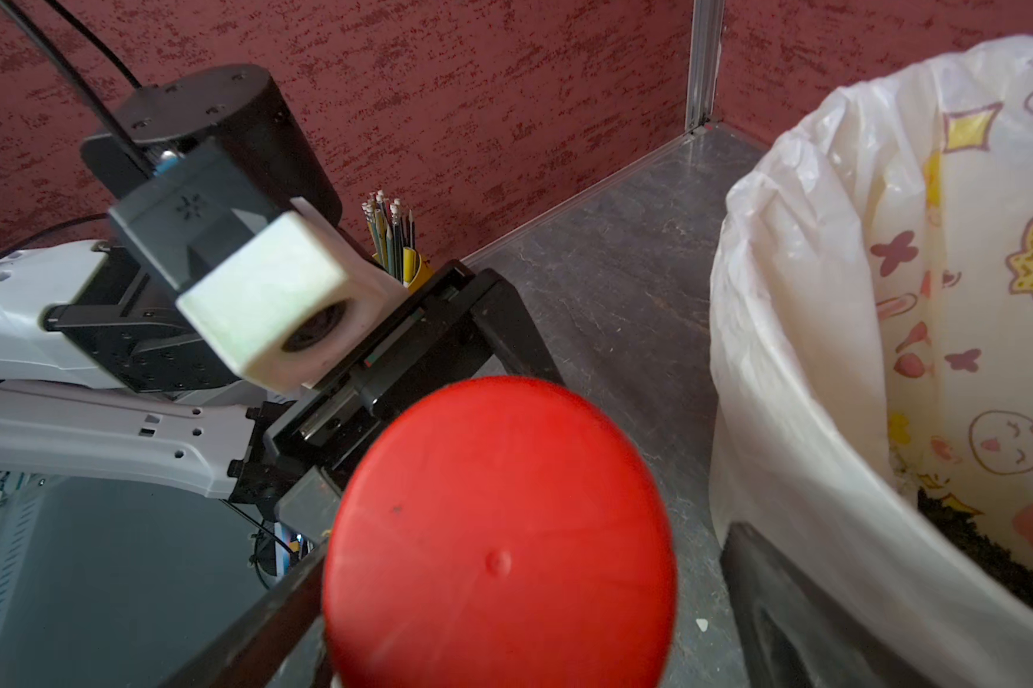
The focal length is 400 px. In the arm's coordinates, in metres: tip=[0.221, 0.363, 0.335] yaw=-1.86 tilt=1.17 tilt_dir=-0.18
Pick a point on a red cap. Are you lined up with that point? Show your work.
Red cap: pixel (502, 571)
Where the gripper would land if lowered straight down: (539, 553)
Offset right in the picture ≈ 0.000 m
Offset up in the picture ≈ -0.008 m
Picture right, in the arm's axes = (cos(yaw), sin(yaw)) = (cos(-1.86), sin(-1.86)) = (-0.285, -0.958)
Picture up, in the arm's axes = (-sin(yaw), cos(yaw)) = (0.958, -0.285)
Move = offset right × picture right + offset up × picture up = 0.000 × (-0.285, -0.958) + (-0.008) × (0.958, -0.285) = (-0.008, 0.002) m
Goal = tip + move = (0.221, 0.363) + (-0.008, 0.002) = (0.213, 0.365) m
Length of the move = √((-0.008)² + 0.002²) = 0.008 m
Lined up (within 0.02 m)? 0.008 < 0.02, so yes
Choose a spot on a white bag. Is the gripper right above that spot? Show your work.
White bag: pixel (922, 210)
Where the gripper would land if lowered straight down: (539, 553)
Offset right in the picture ≈ 0.189 m
Offset up in the picture ≈ 0.155 m
Picture right, in the arm's axes = (cos(yaw), sin(yaw)) = (cos(-1.86), sin(-1.86)) = (-0.285, -0.958)
Picture up, in the arm's axes = (-sin(yaw), cos(yaw)) = (0.958, -0.285)
Move = offset right × picture right + offset up × picture up = 0.189 × (-0.285, -0.958) + 0.155 × (0.958, -0.285) = (0.095, -0.225) m
Goal = tip + move = (0.221, 0.363) + (0.095, -0.225) = (0.316, 0.138) m
Length of the move = √(0.095² + (-0.225)²) = 0.244 m
Lined up (within 0.02 m)? 0.244 ≥ 0.02, so no
